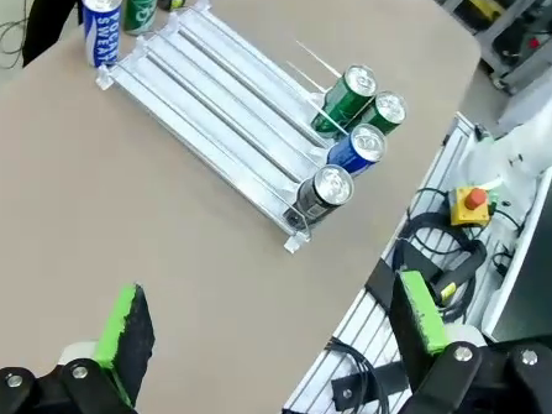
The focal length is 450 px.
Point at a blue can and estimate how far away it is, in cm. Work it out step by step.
Position in the image: (358, 150)
Edges: (341, 166), (380, 132)
Apparent size = √((380 − 341)² + (166 − 132)²) = 52 px
Physical size ≈ 6.8 cm
Distance = focal length × physical size ÷ apparent size = 450 × 6.8 ÷ 52 = 58.8 cm
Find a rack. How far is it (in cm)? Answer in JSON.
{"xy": [238, 110], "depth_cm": 67.3}
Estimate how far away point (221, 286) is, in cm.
57.5
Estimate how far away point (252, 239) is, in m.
0.610
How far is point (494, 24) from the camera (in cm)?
200.5
